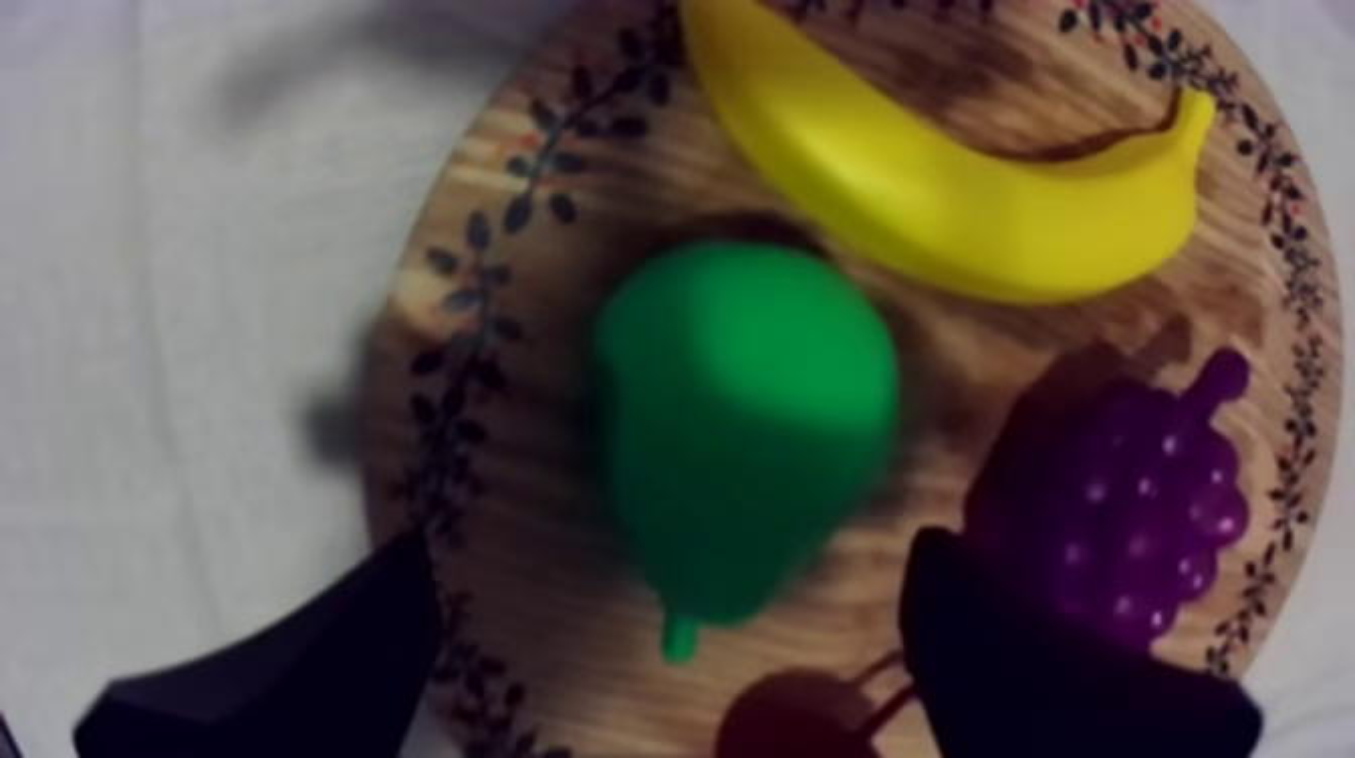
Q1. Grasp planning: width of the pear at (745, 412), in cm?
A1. About 6.0cm across.

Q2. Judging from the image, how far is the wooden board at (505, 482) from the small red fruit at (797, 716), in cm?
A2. Around 10.3cm.

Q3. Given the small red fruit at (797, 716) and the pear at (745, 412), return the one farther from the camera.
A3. the small red fruit

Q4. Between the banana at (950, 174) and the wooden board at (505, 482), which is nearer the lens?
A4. Should be the banana.

